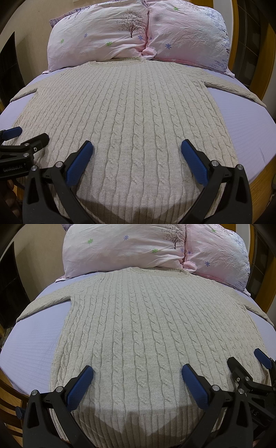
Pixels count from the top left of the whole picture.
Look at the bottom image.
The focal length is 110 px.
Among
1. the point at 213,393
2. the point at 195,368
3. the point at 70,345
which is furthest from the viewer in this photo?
the point at 70,345

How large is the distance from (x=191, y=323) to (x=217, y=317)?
0.255 ft

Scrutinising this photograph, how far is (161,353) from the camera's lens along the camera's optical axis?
0.12m

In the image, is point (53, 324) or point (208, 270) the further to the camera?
point (208, 270)

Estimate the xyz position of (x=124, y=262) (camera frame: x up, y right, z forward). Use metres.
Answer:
(0.269, -0.047, 0.320)

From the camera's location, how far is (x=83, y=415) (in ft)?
0.25

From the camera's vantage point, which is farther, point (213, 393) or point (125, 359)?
point (125, 359)

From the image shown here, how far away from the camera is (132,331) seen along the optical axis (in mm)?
142

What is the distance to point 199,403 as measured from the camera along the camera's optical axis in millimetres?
62

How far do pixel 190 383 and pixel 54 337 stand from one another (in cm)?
20.6

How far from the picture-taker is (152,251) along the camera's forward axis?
29.3 cm

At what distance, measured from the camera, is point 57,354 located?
0.12 m

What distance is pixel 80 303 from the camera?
0.630 ft

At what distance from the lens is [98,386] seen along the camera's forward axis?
9.7 centimetres

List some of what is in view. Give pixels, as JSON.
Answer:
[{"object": "lilac bed sheet", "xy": [34, 344]}]

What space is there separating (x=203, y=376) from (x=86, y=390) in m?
0.11

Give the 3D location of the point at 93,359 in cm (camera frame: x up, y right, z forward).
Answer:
(-2.7, -5.2, 11.6)

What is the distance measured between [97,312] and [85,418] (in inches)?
6.17
